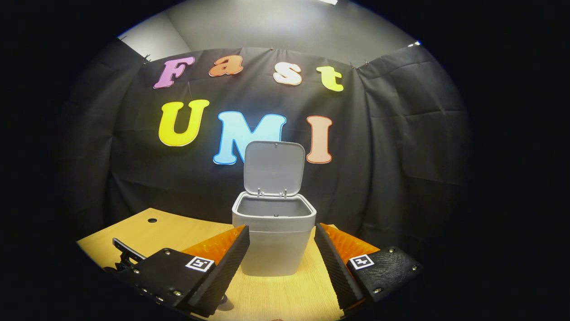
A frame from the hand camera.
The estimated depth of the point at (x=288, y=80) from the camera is 0.763 meters.
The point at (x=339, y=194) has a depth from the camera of 0.807 meters.
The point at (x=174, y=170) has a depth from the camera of 0.599 meters.
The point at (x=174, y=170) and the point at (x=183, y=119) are 0.320 meters apart.
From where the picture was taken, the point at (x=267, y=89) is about 0.729 meters away.
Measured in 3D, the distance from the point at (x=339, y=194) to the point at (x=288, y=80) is 0.849 meters.
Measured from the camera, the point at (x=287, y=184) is 0.509 meters away.
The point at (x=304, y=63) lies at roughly 0.804 meters from the camera.
